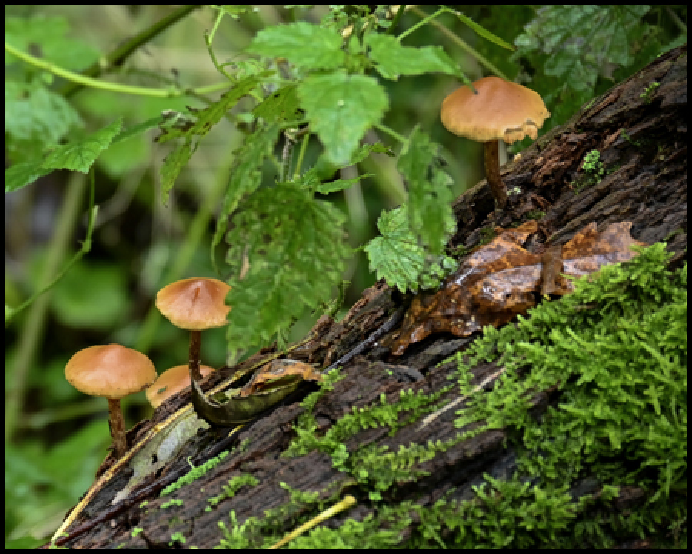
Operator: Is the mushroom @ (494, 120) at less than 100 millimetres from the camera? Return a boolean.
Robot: false
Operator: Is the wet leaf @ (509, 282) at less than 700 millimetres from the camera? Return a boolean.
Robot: true
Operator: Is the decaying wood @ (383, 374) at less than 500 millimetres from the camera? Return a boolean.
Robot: true
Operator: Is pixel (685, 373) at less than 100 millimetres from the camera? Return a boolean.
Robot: false
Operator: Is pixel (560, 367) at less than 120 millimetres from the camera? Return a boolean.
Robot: false
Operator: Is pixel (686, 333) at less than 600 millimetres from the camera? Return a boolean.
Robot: true
